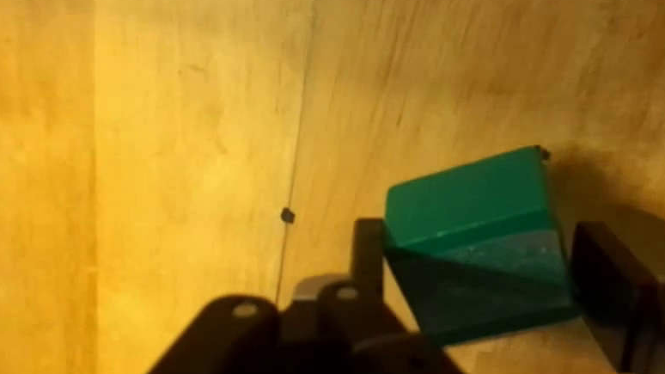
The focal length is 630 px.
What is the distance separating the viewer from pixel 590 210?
0.628 feet

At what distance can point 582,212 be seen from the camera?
0.19m

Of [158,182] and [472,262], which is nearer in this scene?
[472,262]

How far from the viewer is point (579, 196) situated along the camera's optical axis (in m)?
0.19

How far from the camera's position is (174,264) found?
0.25 m

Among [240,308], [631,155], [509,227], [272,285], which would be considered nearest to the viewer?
[240,308]

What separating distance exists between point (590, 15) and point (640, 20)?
0.043 ft

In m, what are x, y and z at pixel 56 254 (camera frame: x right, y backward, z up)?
(-0.115, -0.269, -0.029)

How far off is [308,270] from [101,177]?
3.46 inches

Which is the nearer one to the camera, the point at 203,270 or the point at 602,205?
the point at 602,205

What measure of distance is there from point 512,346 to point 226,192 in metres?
0.12

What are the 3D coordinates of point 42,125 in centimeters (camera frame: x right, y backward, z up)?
(-11.0, -25.0, 2.3)

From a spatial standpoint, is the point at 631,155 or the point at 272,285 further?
the point at 272,285

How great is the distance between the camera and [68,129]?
247 mm

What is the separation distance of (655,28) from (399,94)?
75mm

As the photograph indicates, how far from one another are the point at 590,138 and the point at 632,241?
3.5 cm

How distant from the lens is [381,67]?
200mm

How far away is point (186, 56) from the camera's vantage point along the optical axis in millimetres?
221

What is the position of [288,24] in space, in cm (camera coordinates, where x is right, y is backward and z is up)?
(-1.4, -20.6, 5.1)

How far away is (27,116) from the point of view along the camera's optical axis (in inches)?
9.88

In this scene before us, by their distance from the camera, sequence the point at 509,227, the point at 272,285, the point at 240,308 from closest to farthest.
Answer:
the point at 240,308 < the point at 509,227 < the point at 272,285

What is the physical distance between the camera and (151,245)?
252 mm
